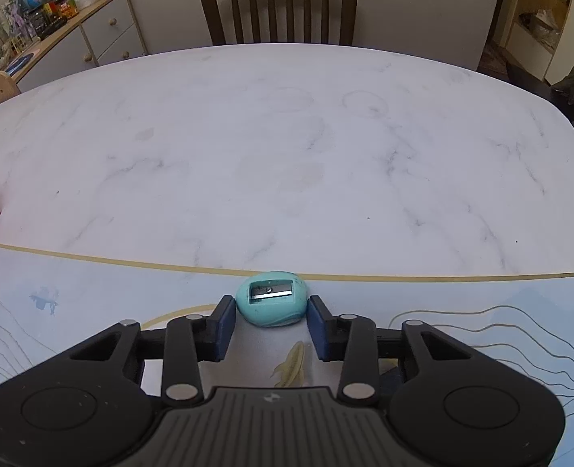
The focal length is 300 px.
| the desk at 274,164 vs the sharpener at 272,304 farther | desk |
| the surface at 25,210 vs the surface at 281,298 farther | surface at 25,210 |
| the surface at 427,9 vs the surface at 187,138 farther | surface at 427,9 |
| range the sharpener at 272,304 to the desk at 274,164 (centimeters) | 11.2 |
